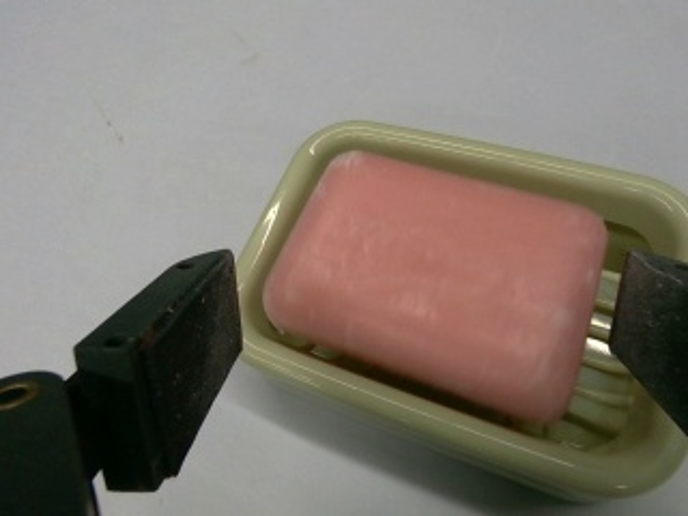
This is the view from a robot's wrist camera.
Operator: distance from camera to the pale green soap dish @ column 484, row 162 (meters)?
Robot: 0.138 meters.
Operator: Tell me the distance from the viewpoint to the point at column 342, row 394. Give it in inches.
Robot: 4.6 inches.
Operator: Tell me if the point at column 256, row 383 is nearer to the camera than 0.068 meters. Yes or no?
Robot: No.
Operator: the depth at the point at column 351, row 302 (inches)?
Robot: 4.5 inches.
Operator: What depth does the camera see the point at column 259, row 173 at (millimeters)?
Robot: 196 millimeters.
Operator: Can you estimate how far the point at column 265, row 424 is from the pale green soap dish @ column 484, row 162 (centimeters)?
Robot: 10.6 centimeters.
